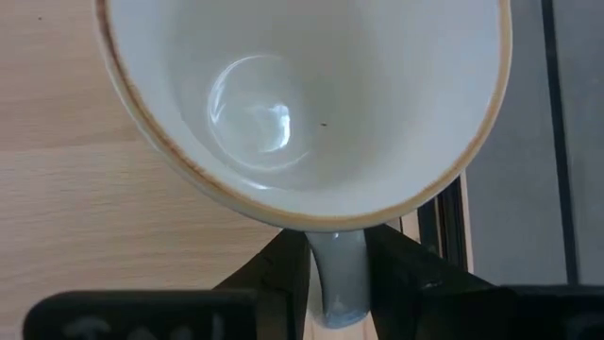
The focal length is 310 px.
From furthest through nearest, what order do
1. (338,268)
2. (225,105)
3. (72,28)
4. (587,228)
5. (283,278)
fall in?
(587,228), (72,28), (225,105), (338,268), (283,278)

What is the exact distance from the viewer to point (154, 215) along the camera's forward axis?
167 millimetres

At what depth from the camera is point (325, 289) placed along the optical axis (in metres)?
0.087

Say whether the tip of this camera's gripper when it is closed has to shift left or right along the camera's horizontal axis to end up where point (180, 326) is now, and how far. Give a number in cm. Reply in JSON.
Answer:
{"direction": "left", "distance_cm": 2.5}

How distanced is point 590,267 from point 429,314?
2139 millimetres

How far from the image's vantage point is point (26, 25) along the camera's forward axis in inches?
6.07

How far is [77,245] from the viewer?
6.19 inches

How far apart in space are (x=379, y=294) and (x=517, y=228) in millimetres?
1712

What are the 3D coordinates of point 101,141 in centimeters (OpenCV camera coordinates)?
(-10.7, -1.6, 16.1)

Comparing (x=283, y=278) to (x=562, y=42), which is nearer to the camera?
(x=283, y=278)

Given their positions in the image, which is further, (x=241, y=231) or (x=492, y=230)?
(x=492, y=230)

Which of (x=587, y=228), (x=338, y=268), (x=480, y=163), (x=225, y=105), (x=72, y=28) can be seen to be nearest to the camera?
(x=338, y=268)

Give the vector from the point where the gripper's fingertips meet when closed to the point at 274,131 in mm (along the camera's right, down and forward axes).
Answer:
(-21, -34, 7)

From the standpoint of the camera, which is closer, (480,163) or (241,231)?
(241,231)

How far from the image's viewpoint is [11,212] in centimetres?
15.1

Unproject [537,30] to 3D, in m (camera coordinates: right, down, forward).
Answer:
(1.181, -0.710, 1.526)

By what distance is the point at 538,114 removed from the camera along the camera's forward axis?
1506mm

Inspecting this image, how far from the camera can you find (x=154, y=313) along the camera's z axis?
0.036m

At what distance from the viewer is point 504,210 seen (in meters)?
1.432

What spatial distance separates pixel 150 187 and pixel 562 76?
2047 millimetres

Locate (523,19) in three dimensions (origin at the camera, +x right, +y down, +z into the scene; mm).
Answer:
(1096, -758, 1507)

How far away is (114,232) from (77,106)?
69 millimetres

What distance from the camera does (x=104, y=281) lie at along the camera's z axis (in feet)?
0.525

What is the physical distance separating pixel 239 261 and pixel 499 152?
159.3 cm

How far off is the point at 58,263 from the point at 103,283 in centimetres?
2.4

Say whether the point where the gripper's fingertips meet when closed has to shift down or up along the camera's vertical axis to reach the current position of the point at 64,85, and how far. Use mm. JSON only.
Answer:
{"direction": "up", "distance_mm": 63}

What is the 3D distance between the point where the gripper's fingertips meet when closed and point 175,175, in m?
0.103
